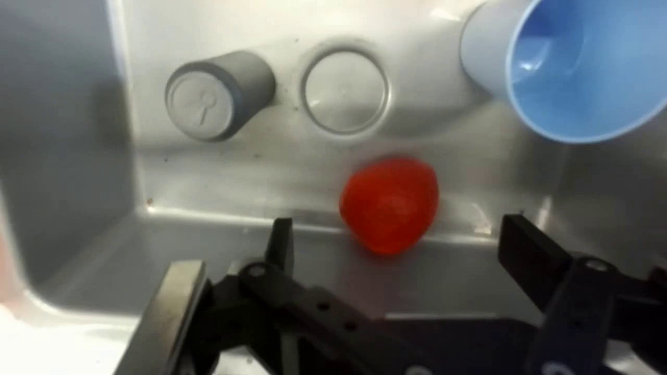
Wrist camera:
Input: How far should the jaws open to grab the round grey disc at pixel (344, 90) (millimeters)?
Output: 40 millimeters.
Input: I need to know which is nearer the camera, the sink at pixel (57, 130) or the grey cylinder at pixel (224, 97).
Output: The grey cylinder.
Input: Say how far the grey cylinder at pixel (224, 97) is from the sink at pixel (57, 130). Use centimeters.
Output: 7.6 centimeters.
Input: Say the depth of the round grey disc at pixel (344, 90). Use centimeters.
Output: 18.2 centimeters.
